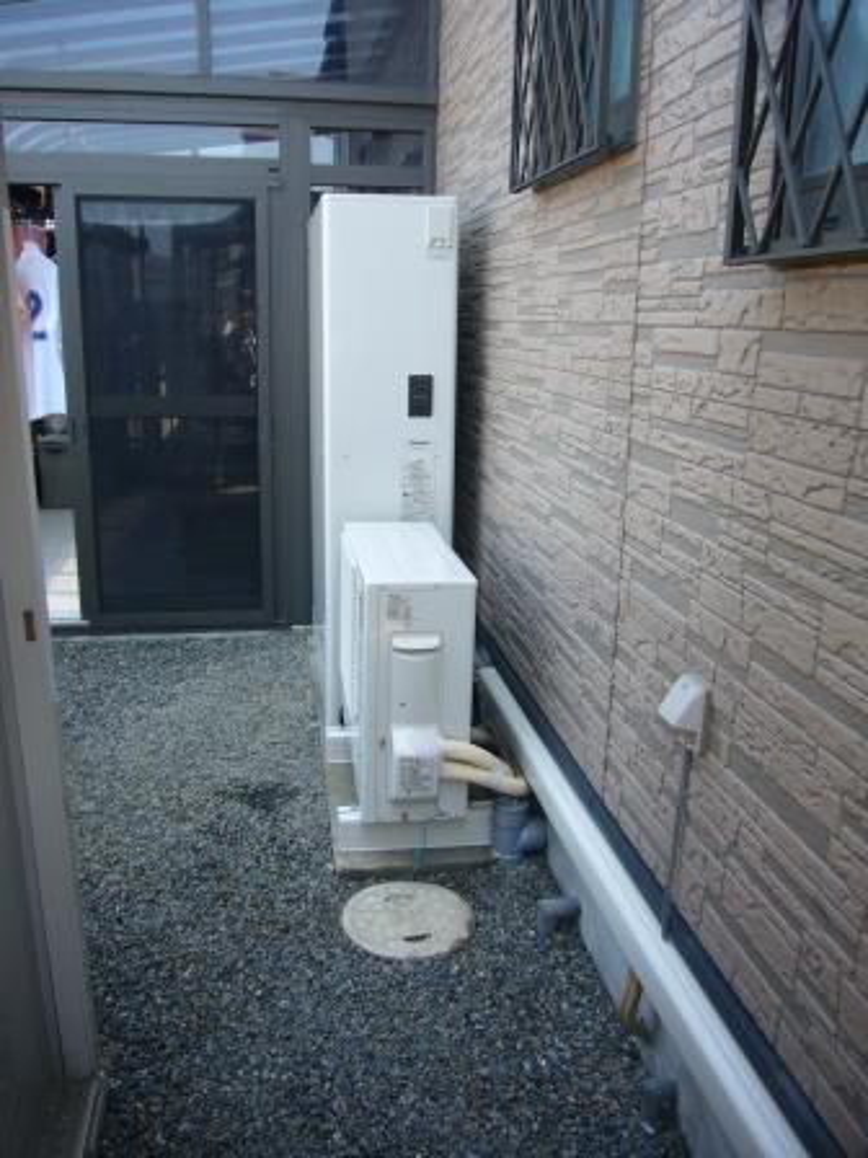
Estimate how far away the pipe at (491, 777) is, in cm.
261.6
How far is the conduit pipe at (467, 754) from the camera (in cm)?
259.4
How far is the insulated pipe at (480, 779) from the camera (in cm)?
261.6
